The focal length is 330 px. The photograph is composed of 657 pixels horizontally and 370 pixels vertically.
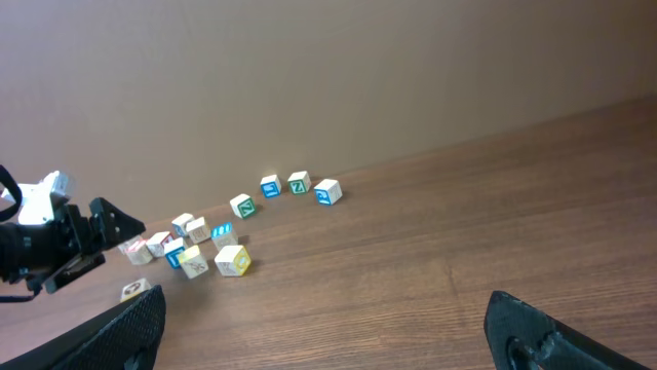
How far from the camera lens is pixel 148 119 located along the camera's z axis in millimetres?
607

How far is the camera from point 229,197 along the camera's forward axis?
0.675 m

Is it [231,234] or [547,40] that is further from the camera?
[547,40]

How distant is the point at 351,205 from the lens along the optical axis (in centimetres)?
51.9

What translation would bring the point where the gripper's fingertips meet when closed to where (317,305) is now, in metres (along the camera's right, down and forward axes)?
(-0.008, 0.093, 0.256)

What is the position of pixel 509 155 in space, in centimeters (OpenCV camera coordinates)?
(28.4, -4.4, 51.0)

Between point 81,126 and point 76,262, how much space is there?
1.133 feet

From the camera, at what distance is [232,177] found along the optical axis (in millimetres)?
655

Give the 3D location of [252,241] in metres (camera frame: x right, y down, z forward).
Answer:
(-0.112, 0.087, 0.511)

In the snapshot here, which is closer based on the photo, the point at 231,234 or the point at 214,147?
the point at 231,234

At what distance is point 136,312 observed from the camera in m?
0.080

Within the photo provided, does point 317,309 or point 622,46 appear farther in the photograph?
point 622,46

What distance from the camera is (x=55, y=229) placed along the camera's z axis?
381 millimetres

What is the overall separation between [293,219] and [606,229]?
389 mm

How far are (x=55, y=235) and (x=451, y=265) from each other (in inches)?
17.43

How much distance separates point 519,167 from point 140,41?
62.7 cm

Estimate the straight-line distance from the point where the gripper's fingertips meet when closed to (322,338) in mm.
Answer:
243

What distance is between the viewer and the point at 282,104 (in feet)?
1.930

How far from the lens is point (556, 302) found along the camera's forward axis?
0.275 m

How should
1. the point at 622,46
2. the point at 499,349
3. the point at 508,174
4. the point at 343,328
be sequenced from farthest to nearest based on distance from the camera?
the point at 622,46 > the point at 508,174 > the point at 343,328 > the point at 499,349

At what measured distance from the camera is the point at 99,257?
479 millimetres

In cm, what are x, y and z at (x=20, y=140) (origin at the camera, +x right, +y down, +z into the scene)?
(-58.3, -8.3, 62.9)

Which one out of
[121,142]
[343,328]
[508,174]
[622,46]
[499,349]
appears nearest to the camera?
[499,349]

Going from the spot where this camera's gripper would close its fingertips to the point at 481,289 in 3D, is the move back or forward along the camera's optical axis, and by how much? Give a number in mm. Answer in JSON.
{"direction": "forward", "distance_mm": 214}

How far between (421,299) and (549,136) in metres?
0.388

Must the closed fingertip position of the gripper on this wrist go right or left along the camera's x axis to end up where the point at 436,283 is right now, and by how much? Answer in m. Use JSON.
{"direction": "right", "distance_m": 0.111}

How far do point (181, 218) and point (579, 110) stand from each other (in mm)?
725
